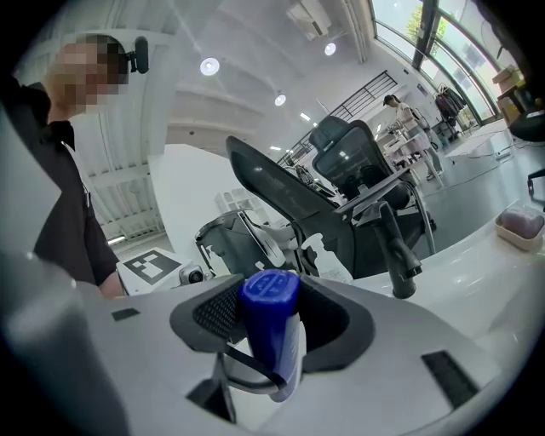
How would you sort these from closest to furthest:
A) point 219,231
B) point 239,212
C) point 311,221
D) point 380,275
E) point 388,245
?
point 388,245 < point 380,275 < point 311,221 < point 219,231 < point 239,212

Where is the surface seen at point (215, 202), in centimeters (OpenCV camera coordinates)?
(-113.5, -22.3, 237.5)

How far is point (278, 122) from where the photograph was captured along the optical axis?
218.61 inches

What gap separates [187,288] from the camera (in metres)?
0.063

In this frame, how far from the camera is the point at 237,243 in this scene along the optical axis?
46.52 inches

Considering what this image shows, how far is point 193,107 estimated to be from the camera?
3.777 metres

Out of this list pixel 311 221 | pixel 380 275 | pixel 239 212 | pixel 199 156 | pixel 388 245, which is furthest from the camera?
pixel 199 156

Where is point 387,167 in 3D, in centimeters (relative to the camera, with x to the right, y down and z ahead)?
(73.9, -29.9, 63.9)

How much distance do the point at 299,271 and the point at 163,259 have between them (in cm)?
161.2

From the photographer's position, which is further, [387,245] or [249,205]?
[249,205]

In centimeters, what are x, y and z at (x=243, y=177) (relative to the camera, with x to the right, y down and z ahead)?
(-12.1, -14.6, 49.9)

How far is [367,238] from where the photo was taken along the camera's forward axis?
0.275 metres

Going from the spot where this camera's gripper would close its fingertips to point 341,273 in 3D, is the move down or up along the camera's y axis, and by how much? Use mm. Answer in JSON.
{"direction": "down", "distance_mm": 68}

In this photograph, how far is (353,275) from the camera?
0.284 metres

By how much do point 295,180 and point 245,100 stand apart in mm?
6704

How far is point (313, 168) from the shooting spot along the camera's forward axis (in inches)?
40.06

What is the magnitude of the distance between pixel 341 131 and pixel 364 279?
843 mm

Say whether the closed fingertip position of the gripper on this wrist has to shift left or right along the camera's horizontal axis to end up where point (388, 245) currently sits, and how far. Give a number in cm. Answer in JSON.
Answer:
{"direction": "right", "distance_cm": 18.2}

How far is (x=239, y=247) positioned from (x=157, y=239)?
3.942 metres

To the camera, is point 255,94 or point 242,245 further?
point 255,94

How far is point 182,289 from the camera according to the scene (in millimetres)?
60

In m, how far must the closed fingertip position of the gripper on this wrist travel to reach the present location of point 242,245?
1.162

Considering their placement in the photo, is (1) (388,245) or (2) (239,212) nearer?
(1) (388,245)

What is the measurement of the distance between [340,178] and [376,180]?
0.267 meters

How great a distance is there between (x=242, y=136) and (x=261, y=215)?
225.14 inches

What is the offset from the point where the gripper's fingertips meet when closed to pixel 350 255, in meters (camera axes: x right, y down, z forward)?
(0.203, 0.053, 0.184)

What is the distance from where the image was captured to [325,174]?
967 millimetres
